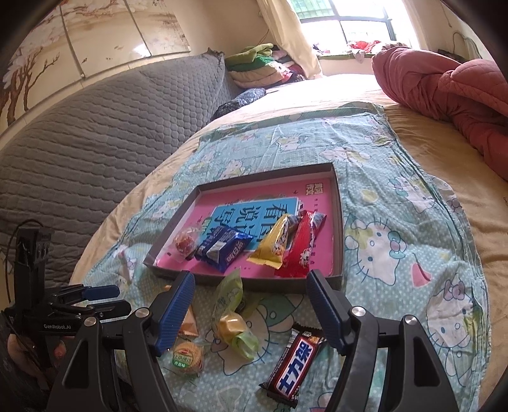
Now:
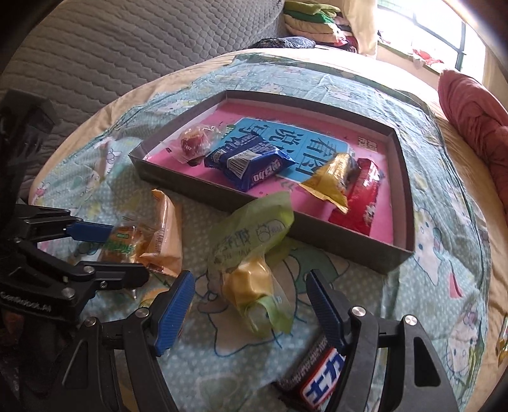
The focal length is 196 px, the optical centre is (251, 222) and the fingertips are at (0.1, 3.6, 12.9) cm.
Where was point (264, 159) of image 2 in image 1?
[229, 245]
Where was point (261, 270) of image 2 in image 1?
[235, 318]
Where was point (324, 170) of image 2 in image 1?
[265, 240]
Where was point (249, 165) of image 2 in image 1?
[219, 253]
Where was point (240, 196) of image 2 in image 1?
[218, 277]
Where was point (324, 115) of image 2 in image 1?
[275, 179]
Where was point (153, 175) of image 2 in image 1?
[164, 274]
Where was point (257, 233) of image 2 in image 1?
[228, 297]
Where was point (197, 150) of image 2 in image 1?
[188, 249]
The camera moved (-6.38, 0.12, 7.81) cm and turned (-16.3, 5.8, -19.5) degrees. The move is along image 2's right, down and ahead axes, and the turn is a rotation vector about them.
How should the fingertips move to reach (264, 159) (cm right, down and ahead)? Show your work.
Match in image 1: (229, 245)
Lens distortion: small
Corrected for the turn = (229, 245) rotated by (16.3, -5.8, 19.5) degrees = (211, 177)
Parallax in x = 211 - 264 = -53 px
Pixels from centre = 211 - 251 = -40 px
Depth = (focal length · move right - pixels from centre · move ahead) / parallax = (196 · (-6.38) - (-40) · 7.81) / (-53) = (-1250.48 - (-312.4)) / (-53) = -938.08 / (-53) = 17.7 cm
Right of the camera ≈ 1.2 cm
Down from the camera ≈ -5.9 cm
Offset = (right, down, depth) - fingertips = (1.2, -5.9, 17.7) - (0.1, 3.6, 12.9) = (1.1, -9.5, 4.8) cm
Would the fingertips close on that exact spot? no
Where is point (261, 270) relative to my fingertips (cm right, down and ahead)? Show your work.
Match in image 1: (235, 318)
Lens distortion: too large to triangulate
Estimated depth ≈ 11.1 cm
Right of the camera = (x - centre x) · depth / focal length = (261 - 251) · 11.1 / 196 = 0.6 cm
Down from the camera = (y - centre y) · depth / focal length = (270 - 222) · 11.1 / 196 = 2.7 cm
Offset = (right, down, depth) - fingertips = (0.6, 2.7, 11.1) - (0.1, 3.6, 12.9) = (0.5, -0.9, -1.8) cm
Would the fingertips close on that exact spot? maybe
